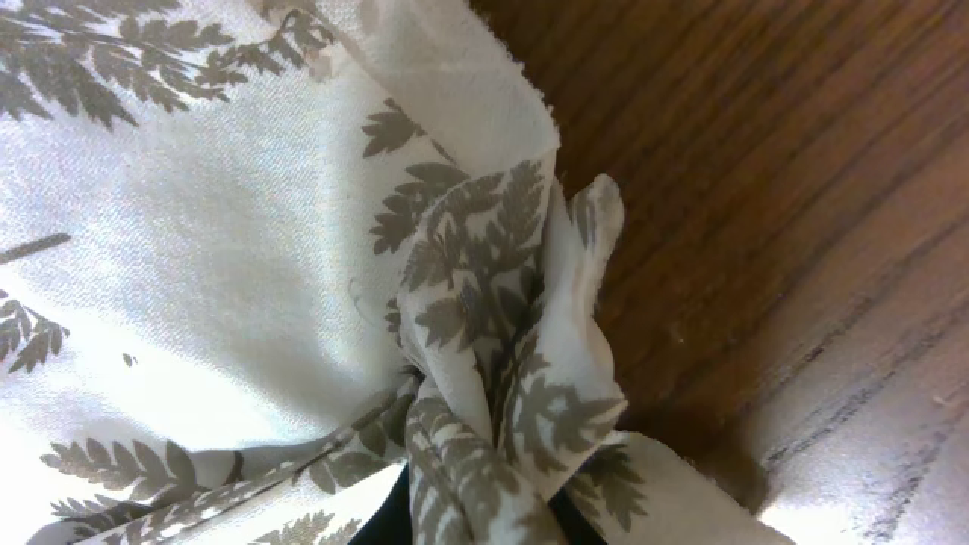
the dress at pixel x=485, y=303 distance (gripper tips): 0.030m
